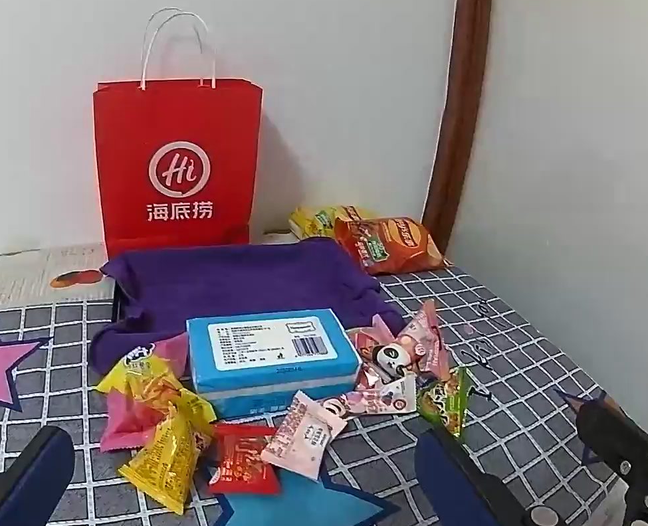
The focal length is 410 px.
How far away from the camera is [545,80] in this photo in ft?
2.08

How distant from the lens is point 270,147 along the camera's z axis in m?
0.70

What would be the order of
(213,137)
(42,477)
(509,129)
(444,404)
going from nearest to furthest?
(42,477)
(444,404)
(213,137)
(509,129)

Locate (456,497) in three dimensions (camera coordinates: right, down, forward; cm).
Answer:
(3.4, 5.4, 8.2)

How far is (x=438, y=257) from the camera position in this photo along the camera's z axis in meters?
0.70

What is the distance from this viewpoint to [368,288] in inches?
21.45

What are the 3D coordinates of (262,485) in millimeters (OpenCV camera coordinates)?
(-43, 173, 281)

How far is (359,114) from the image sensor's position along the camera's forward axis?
2.473 ft

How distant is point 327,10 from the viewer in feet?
2.04

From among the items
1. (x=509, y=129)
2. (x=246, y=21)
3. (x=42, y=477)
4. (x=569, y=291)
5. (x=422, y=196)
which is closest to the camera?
(x=42, y=477)

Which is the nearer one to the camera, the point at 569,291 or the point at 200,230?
the point at 200,230

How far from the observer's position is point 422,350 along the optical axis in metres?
0.38

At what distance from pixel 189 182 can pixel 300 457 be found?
1.317 ft

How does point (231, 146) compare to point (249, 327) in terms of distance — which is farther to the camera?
point (231, 146)

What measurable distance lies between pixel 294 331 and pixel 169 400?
148 mm

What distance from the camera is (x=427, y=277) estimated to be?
0.68 metres

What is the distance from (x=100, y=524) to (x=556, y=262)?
790 mm

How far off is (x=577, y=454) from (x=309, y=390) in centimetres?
32.3

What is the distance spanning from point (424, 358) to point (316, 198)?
18.80 inches

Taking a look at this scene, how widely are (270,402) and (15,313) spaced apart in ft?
1.17

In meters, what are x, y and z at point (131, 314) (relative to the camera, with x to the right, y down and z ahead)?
(-0.222, 0.058, 0.433)

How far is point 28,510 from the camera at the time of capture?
5.8 cm

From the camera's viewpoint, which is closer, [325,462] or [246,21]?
[325,462]
